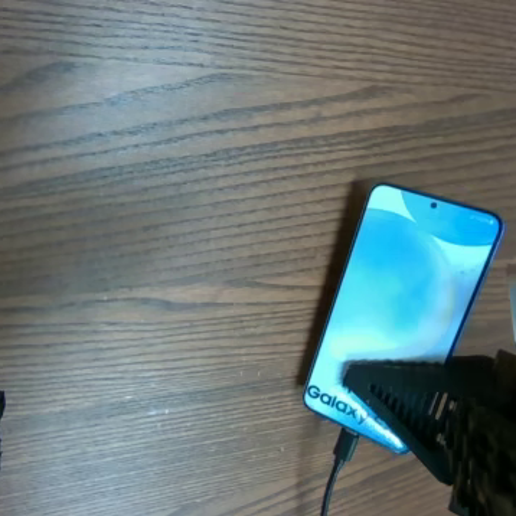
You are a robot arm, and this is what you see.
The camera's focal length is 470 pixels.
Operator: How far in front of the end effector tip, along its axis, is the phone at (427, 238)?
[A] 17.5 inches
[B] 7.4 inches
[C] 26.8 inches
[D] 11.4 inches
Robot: B
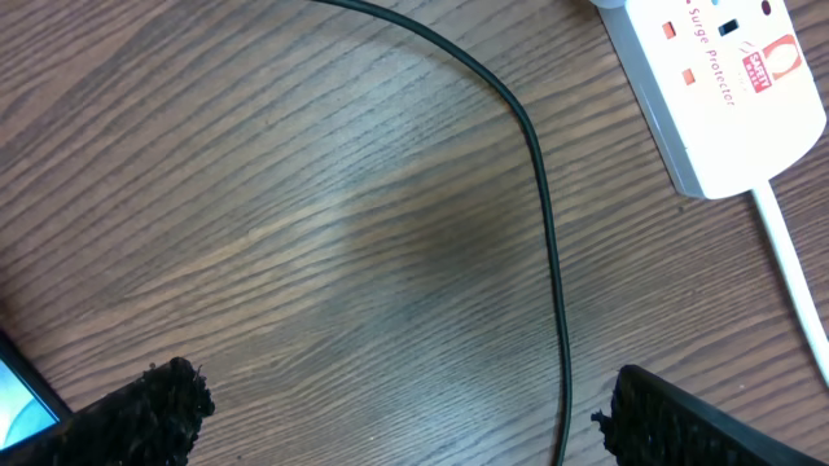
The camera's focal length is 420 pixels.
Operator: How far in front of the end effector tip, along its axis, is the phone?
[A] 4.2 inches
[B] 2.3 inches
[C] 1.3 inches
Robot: A
